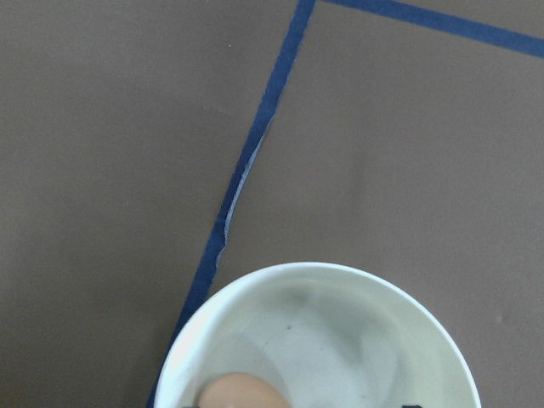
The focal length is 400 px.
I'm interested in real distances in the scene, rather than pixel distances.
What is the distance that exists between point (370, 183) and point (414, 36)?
83 millimetres

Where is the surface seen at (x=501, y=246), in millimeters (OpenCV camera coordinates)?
(112, 19, 193)

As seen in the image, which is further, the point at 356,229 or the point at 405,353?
the point at 356,229

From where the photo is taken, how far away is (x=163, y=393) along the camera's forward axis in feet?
0.529

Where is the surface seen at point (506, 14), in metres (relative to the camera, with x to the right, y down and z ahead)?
(0.123, -0.101, 0.207)

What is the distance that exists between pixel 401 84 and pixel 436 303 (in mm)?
113

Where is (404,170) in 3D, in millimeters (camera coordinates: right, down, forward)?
(67, -18, 202)

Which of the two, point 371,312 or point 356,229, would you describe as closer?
point 371,312

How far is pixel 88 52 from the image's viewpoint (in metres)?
0.230

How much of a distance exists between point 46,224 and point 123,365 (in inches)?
3.48

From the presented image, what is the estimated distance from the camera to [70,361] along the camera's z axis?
0.682ft

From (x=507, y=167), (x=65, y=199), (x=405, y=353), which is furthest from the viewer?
(x=65, y=199)

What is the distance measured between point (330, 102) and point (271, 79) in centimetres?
3.5

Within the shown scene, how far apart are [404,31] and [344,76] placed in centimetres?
4.0

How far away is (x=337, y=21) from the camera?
21.6 cm

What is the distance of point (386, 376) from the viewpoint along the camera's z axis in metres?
0.184

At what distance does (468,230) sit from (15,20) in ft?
0.936

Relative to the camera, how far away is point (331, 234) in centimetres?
20.2

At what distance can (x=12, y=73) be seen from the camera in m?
0.234

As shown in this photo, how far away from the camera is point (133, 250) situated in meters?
0.212

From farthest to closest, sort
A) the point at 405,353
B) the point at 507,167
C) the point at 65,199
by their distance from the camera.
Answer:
the point at 65,199 → the point at 507,167 → the point at 405,353

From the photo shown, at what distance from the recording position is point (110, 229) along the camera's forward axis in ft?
0.704

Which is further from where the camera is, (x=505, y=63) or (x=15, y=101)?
(x=15, y=101)
